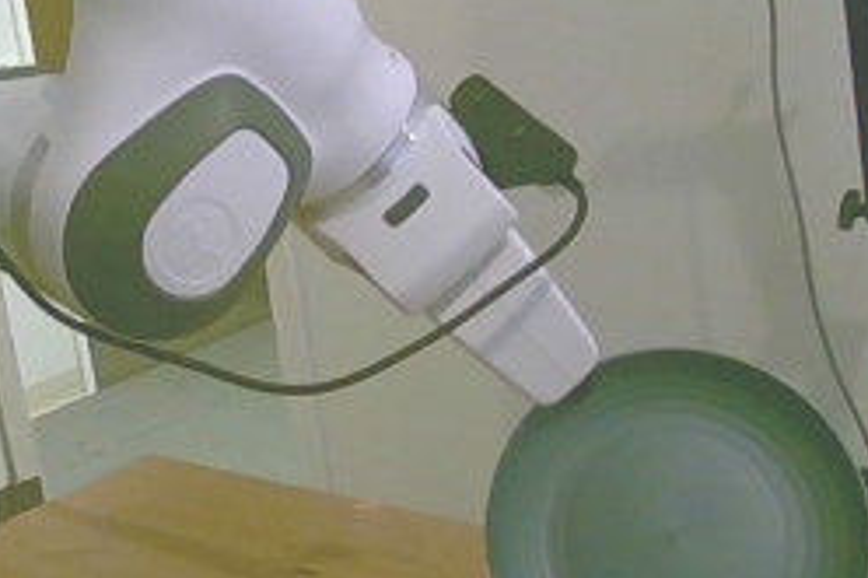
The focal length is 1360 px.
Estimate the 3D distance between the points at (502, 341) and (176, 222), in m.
0.150
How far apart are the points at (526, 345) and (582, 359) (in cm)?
3.0
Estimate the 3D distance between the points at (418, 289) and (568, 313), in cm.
6.8
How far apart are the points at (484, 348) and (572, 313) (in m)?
0.041
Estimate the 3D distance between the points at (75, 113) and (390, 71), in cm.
13.7
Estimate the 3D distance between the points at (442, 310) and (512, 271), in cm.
3.3
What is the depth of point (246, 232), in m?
0.532
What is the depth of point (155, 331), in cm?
53.7
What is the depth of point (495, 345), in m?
0.575
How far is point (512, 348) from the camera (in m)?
0.578
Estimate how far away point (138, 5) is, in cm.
51.3
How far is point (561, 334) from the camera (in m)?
0.583
